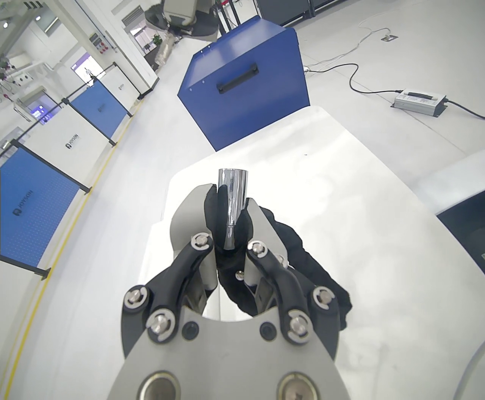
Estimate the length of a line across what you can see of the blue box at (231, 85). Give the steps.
True size ≈ 40.3 cm
Edge pixels: (186, 108), (299, 52)
Size in pixels = √((299 − 186)² + (108 − 52)²) = 126 px
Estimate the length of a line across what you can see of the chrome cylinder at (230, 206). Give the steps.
True size ≈ 5.2 cm
Edge pixels: (227, 249), (233, 169)
Size in pixels = √((233 − 227)² + (249 − 169)²) = 80 px
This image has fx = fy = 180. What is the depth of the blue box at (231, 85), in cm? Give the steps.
Depth = focal length × true size / size in pixels = 180 × 40.3 / 126 = 57.6 cm
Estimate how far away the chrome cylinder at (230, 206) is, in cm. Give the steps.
Depth = focal length × true size / size in pixels = 180 × 5.2 / 80 = 11.7 cm
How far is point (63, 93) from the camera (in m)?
4.099
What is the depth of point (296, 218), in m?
0.387
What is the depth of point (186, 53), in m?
5.669
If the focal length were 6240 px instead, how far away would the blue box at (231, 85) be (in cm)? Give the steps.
Depth = focal length × true size / size in pixels = 6240 × 40.3 / 126 = 1995.8 cm
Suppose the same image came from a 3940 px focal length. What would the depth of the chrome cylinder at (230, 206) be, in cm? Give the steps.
Depth = focal length × true size / size in pixels = 3940 × 5.2 / 80 = 256.1 cm
